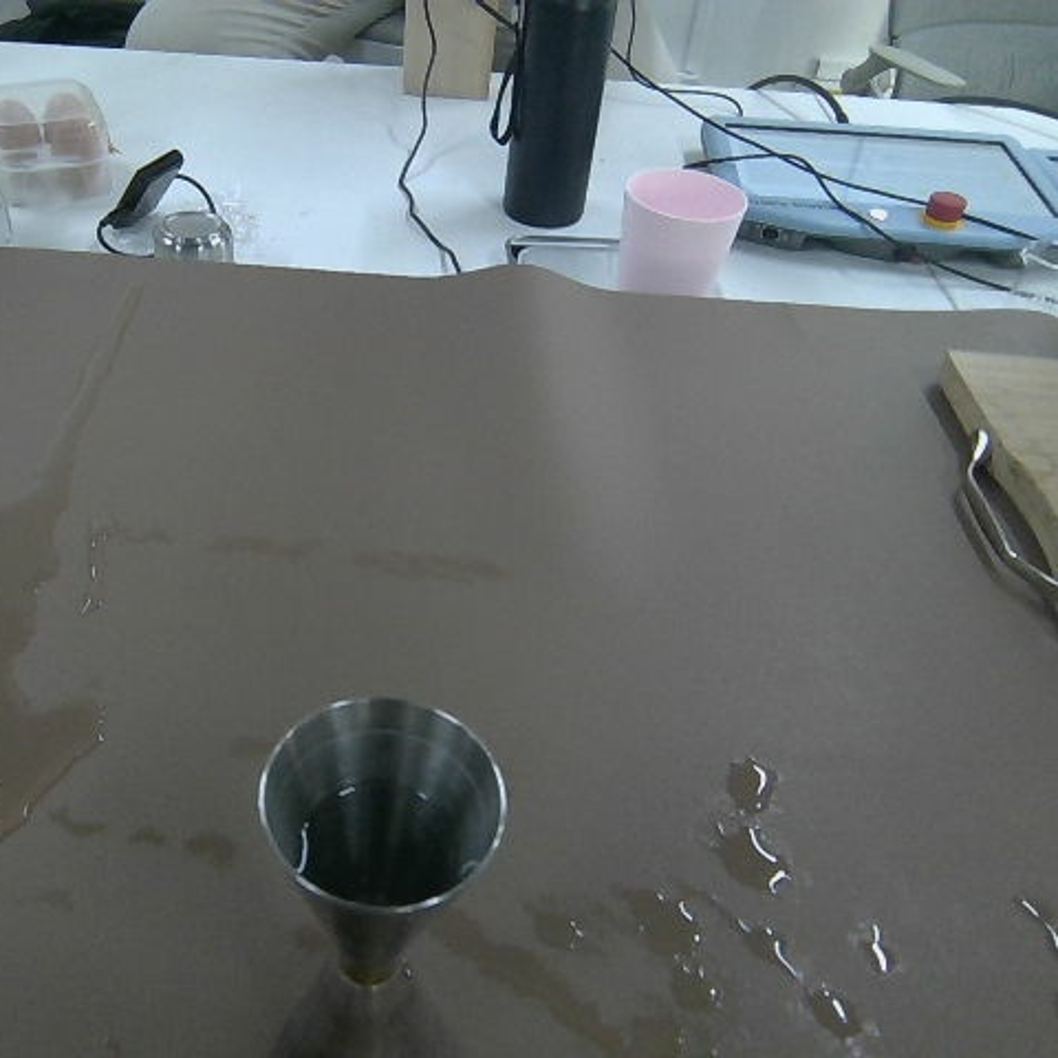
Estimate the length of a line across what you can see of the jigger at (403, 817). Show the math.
Physical span ≈ 5.0 cm
Edges: (293, 878), (496, 766)
Apparent span = √((496 − 293)² + (878 − 766)²) = 232 px
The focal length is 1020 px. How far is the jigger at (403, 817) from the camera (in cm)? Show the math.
Depth = focal length × physical span / apparent span = 1020 × 5.0 / 232 = 22.0 cm
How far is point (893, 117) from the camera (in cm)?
106.5
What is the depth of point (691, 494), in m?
0.45
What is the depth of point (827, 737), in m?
0.35
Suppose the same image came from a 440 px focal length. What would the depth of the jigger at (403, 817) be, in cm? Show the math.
Depth = focal length × physical span / apparent span = 440 × 5.0 / 232 = 9.5 cm
